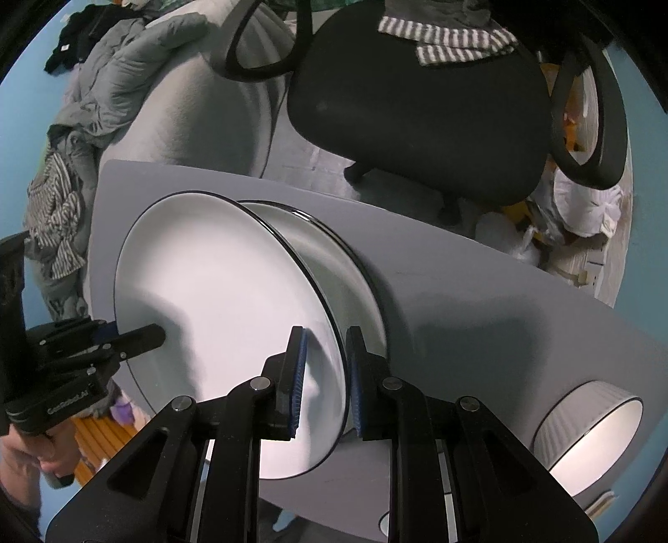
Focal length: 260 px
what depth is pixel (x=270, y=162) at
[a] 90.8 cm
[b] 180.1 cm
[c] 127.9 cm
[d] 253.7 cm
a
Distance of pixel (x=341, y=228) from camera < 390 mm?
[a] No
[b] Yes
b
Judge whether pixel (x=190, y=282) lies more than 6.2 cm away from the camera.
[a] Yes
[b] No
a
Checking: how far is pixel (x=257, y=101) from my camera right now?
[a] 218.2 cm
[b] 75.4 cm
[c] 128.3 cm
b
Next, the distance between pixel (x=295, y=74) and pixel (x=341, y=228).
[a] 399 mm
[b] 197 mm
a
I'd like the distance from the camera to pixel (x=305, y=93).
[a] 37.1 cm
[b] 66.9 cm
a
